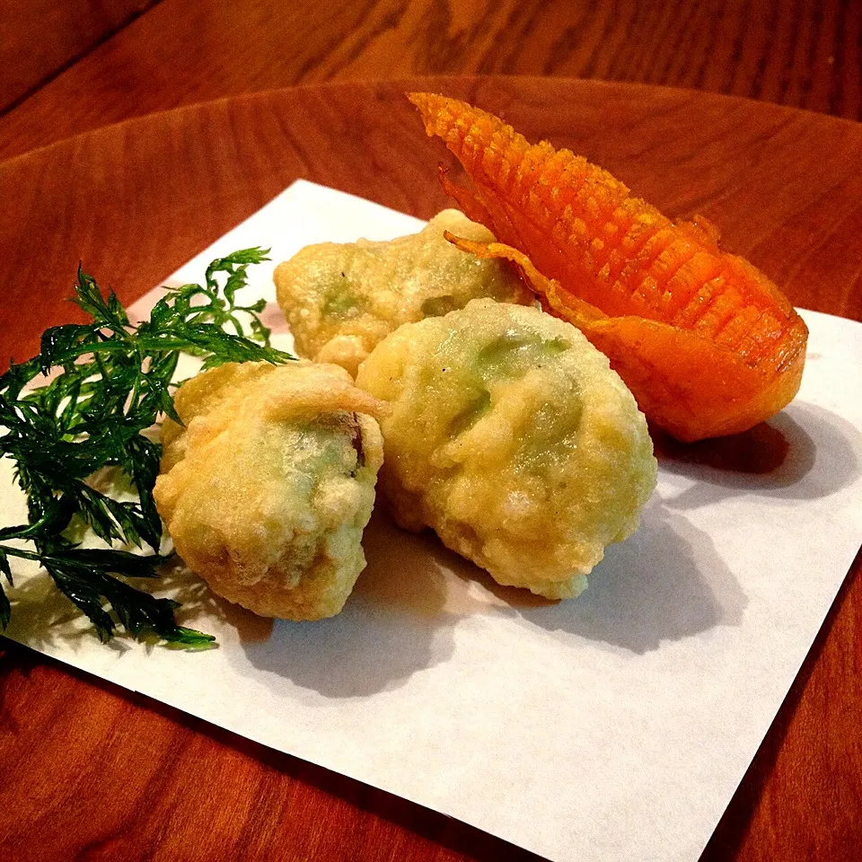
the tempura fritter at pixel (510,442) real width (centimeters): 4.2
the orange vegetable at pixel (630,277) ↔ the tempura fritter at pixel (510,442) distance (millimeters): 39
